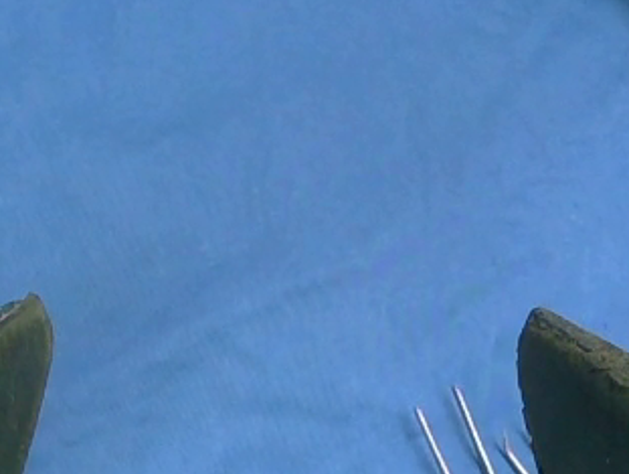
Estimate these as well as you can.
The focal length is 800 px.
Question: Estimate depth: the spot at pixel 613,138.
A. 376 millimeters B. 184 millimeters
Answer: A

Question: Which is nearer in depth, the spot at pixel 195,248 or the spot at pixel 488,156?
A. the spot at pixel 488,156 B. the spot at pixel 195,248
Answer: B

Question: Report the depth value at the spot at pixel 225,470.
A. 285 millimeters B. 164 millimeters
Answer: A

Question: What is the distance between the camera and the spot at pixel 375,373?
A. 170 millimeters B. 312 millimeters
Answer: B

Question: distance camera the spot at pixel 385,442
A. 667 millimeters B. 984 millimeters C. 306 millimeters D. 452 millimeters
Answer: C

Question: How far is the spot at pixel 241,142 from where the picture was taken?
A. 895 millimeters B. 533 millimeters C. 318 millimeters D. 1502 millimeters
Answer: C

Question: Straight-line distance, the spot at pixel 195,248 to the spot at pixel 385,442?
A. 104 millimeters B. 51 millimeters C. 212 millimeters
Answer: A

